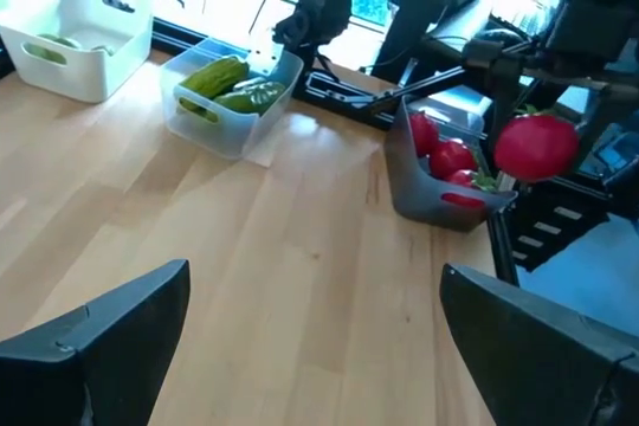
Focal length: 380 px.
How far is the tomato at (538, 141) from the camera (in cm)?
34.4
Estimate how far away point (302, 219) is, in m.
0.478
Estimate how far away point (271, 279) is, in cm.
41.2
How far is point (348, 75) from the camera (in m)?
0.738
